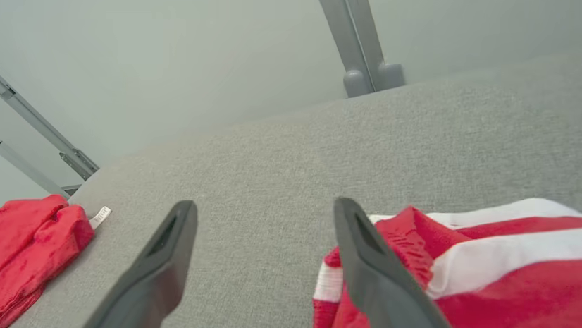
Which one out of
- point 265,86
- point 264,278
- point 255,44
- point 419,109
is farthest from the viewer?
point 265,86

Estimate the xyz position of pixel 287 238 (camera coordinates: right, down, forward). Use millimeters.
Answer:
(-3, 56, 261)

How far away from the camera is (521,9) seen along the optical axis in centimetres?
53.3

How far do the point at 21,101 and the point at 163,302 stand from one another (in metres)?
1.25

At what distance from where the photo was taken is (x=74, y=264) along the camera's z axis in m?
0.36

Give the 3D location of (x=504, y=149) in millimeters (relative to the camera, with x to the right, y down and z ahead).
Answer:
(140, -9, 243)

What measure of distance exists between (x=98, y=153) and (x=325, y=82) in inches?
32.19

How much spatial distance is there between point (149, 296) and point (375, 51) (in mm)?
631

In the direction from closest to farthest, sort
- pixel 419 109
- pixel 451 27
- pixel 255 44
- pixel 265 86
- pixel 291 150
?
1. pixel 419 109
2. pixel 291 150
3. pixel 451 27
4. pixel 255 44
5. pixel 265 86

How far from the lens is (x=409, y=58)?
627 mm

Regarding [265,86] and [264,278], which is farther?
[265,86]

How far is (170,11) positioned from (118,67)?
0.23 meters

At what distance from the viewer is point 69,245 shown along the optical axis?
1.145 ft

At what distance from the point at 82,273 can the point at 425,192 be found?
1.124ft

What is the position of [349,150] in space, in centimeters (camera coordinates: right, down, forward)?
(5.0, -1.1, 30.8)

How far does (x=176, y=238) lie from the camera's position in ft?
0.29

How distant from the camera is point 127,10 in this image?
0.69 meters

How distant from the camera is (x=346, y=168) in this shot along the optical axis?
11.45 inches

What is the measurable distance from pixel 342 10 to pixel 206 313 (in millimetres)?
528

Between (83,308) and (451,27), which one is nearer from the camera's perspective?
(83,308)

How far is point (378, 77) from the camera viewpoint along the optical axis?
663 millimetres

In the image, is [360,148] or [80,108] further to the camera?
[80,108]

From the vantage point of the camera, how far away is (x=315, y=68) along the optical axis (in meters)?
0.68
